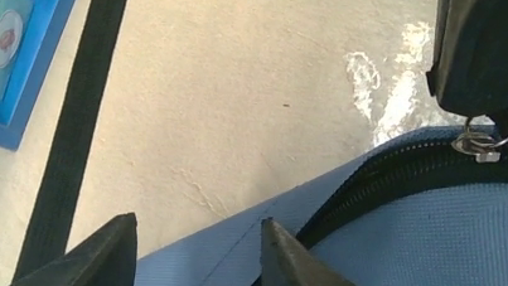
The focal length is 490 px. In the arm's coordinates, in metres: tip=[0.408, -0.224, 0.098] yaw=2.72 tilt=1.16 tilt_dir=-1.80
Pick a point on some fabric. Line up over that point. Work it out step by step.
Fabric: pixel (456, 257)
Spot straight below the gripper: (231, 243)
Offset right in the picture ≈ 0.071 m
Offset up in the picture ≈ -0.007 m
Picture right, in the arm's axes = (cos(yaw), sin(yaw)) = (cos(2.72), sin(2.72)) = (-0.912, 0.409)
Picture up, in the arm's axes = (-sin(yaw), cos(yaw)) = (-0.409, -0.912)
Move = offset right × picture right + offset up × picture up = 0.071 × (-0.912, 0.409) + (-0.007) × (-0.409, -0.912) = (-0.062, 0.035) m
Target = tip + move = (0.408, -0.224) + (-0.062, 0.035) = (0.346, -0.189) m
Distance to move = √((-0.062)² + 0.035²) = 0.071 m
Lined up before the move (within 0.02 m)? 0.071 ≥ 0.02, so no
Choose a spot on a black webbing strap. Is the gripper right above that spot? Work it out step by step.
Black webbing strap: pixel (56, 203)
Spot straight below the gripper: (231, 243)
Offset right in the picture ≈ -0.126 m
Offset up in the picture ≈ 0.031 m
Picture right, in the arm's axes = (cos(yaw), sin(yaw)) = (cos(2.72), sin(2.72)) = (-0.912, 0.409)
Picture up, in the arm's axes = (-sin(yaw), cos(yaw)) = (-0.409, -0.912)
Move = offset right × picture right + offset up × picture up = -0.126 × (-0.912, 0.409) + 0.031 × (-0.409, -0.912) = (0.102, -0.080) m
Target = tip + move = (0.408, -0.224) + (0.102, -0.080) = (0.510, -0.304) m
Distance to move = √(0.102² + (-0.080)²) = 0.130 m
Lined up (within 0.02 m)? 0.130 ≥ 0.02, so no
